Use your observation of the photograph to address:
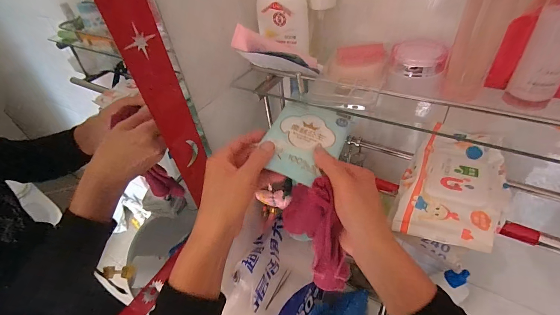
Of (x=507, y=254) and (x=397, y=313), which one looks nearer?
(x=397, y=313)

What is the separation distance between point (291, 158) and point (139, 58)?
0.202 metres

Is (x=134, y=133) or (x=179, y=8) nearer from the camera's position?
(x=179, y=8)

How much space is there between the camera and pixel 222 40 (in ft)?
1.346

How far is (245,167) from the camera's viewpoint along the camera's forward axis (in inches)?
13.12

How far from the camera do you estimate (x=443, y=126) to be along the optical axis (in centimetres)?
43.4

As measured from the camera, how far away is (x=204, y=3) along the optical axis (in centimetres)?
37.1

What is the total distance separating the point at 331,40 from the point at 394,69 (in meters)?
0.113

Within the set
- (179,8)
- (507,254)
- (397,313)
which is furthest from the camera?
(507,254)

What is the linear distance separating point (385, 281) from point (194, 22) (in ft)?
1.240

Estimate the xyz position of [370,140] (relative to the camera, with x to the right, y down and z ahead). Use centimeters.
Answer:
(16.7, -3.2, 52.2)

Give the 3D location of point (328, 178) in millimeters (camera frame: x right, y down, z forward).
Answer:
(56, 25, 331)

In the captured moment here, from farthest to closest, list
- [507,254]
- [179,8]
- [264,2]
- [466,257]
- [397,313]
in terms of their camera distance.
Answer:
[466,257], [507,254], [264,2], [179,8], [397,313]

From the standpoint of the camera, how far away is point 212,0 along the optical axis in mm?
380

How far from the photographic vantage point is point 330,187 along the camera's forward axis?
32.7cm

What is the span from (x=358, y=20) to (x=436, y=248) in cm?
31.7

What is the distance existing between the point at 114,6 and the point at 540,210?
782mm

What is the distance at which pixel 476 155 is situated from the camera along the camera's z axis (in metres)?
0.391

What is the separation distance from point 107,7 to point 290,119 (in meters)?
0.237

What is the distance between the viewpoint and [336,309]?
26.28 inches

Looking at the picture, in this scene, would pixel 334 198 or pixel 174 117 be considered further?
pixel 174 117

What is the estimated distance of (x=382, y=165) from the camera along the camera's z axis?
52.0 cm

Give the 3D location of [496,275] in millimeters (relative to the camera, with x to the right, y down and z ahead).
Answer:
(551, 301, 725)
